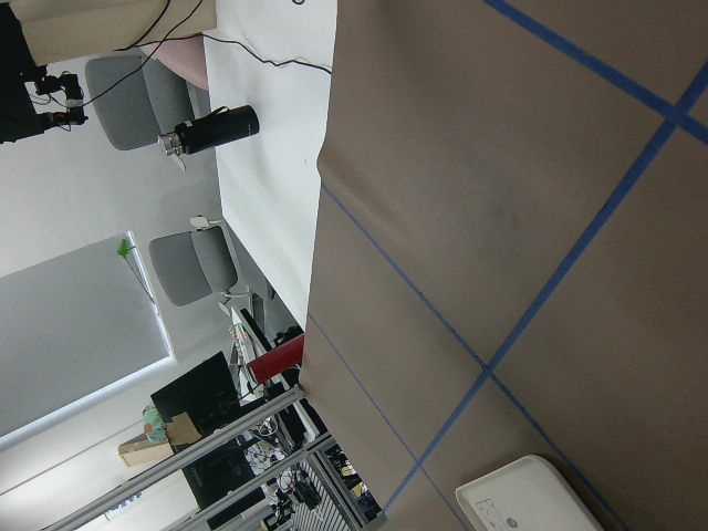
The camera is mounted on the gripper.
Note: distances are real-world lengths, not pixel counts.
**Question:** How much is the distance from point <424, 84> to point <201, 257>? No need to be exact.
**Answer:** 267 cm.

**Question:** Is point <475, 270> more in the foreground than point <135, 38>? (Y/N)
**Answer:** Y.

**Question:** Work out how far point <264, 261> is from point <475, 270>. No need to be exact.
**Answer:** 110 cm.

